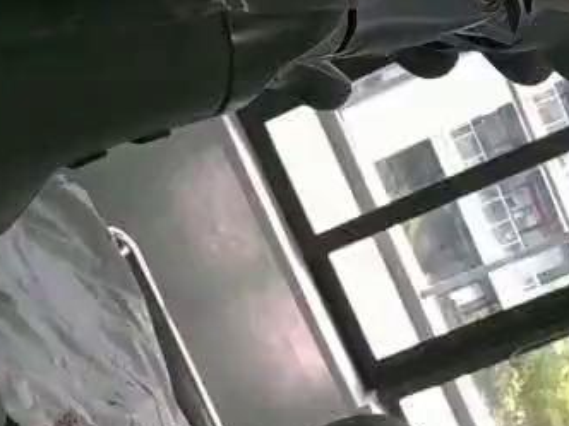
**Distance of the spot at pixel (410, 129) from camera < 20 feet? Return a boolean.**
True

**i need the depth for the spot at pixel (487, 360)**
About 8.8 feet.

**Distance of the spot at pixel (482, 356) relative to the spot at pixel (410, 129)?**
About 3.0 feet.

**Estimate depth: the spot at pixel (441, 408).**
About 9.3 feet.

